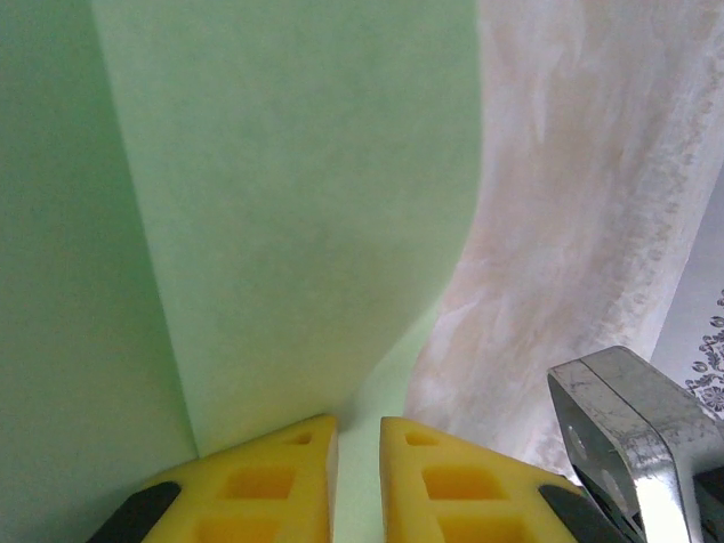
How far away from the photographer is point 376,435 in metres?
0.10

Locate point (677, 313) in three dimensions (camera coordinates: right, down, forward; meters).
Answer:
(0.386, 0.051, 0.549)

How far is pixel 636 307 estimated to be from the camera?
332 millimetres

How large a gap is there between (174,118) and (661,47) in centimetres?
21.2

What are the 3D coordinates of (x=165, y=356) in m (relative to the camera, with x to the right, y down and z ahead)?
(-0.027, 0.012, 0.060)

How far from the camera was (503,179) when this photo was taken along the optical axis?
11.9 cm

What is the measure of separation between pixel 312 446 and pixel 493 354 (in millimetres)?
92

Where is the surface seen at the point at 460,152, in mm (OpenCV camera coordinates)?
(22, -26, 98)

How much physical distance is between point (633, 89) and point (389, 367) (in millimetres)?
157

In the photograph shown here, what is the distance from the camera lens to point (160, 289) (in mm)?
57

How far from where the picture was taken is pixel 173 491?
2.40 inches

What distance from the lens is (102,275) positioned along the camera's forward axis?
0.170 ft

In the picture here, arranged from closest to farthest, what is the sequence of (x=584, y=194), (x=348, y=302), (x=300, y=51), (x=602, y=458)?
(x=300, y=51), (x=348, y=302), (x=602, y=458), (x=584, y=194)

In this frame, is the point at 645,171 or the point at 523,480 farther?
the point at 645,171

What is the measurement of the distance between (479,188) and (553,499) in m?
0.07

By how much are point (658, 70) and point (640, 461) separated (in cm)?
17.5

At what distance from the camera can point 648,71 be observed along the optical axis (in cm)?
18.3

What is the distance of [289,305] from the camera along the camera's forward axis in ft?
0.24

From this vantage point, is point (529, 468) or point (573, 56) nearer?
point (529, 468)

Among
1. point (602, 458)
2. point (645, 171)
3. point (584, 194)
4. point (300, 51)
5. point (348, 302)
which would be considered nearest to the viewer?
point (300, 51)

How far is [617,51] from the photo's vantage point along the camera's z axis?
152mm

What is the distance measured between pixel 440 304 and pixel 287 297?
51 millimetres

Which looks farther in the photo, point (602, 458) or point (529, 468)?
point (602, 458)
